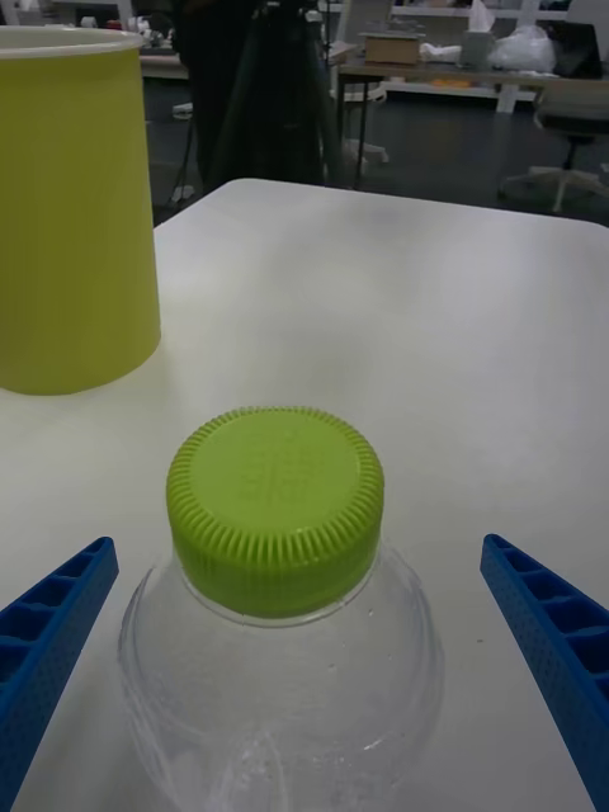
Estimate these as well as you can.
the lime-green cap distance to camera - 65 millimetres
width of the lime-green cap - 29 millimetres
